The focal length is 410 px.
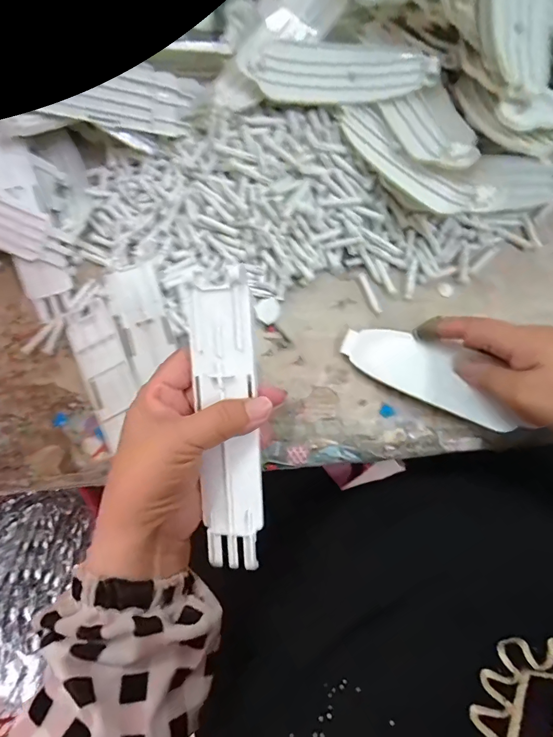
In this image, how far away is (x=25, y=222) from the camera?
0.357 m

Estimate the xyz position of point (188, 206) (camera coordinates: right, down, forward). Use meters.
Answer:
(-0.079, -0.146, 0.366)

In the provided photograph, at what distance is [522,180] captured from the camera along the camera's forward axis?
1.205ft

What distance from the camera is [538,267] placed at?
36.8 cm

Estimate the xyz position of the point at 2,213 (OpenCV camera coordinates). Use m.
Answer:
(-0.237, -0.134, 0.353)

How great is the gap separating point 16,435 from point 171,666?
0.229 m

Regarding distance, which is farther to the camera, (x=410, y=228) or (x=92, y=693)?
(x=410, y=228)

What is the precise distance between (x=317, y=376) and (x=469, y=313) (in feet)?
0.479

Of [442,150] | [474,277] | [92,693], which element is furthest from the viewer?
[474,277]

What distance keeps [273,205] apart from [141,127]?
146 millimetres

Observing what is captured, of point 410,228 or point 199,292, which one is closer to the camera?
point 199,292

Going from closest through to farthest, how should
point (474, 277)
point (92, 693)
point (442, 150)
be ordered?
point (92, 693)
point (442, 150)
point (474, 277)

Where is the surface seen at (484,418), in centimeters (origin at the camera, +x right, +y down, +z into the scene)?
(15.3, 3.7, 30.1)

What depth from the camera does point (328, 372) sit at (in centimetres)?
34.6

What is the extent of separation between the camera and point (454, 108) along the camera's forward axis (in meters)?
0.342

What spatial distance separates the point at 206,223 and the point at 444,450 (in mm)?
281

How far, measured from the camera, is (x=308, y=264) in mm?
361

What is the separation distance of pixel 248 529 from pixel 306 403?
122mm

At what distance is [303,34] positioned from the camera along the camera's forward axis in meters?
0.362

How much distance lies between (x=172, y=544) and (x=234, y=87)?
1.211 ft

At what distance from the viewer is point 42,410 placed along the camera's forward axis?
0.345m

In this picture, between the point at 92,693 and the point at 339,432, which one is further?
the point at 339,432

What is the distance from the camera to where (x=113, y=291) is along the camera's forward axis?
1.190ft
